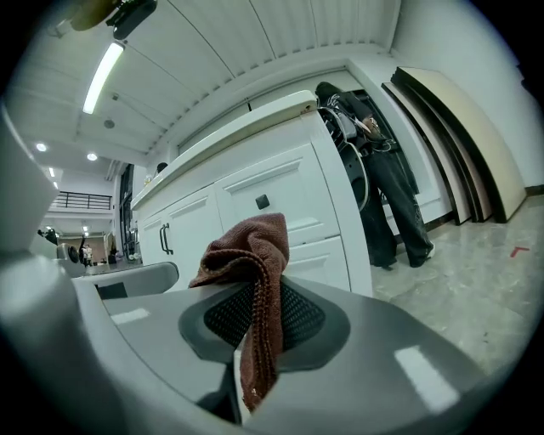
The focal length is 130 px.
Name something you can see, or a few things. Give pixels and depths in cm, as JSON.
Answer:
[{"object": "brown cloth", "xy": [251, 241], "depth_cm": 10.0}]

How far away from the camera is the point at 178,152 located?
7.146 ft

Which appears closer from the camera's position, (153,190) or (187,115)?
(153,190)

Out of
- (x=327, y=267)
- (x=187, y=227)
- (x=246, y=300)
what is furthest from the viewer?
(x=187, y=227)

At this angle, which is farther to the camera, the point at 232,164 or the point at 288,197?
the point at 232,164

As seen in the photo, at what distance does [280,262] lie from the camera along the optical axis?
10.1 cm

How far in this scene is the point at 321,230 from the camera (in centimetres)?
26.9

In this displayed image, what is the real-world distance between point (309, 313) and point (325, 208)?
240 millimetres

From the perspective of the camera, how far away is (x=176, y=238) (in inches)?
16.22

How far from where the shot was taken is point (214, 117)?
1.860 meters

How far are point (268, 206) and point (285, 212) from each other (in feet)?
0.142

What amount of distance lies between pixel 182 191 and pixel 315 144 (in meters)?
0.456

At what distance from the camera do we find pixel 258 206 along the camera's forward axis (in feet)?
0.986

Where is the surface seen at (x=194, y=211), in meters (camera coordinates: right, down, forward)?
(-0.257, -0.005, 0.386)

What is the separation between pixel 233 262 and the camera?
8.9cm

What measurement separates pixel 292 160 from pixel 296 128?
0.092m

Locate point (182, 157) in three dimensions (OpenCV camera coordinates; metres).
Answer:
(-0.304, -0.190, 0.363)

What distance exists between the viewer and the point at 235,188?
33.4 cm
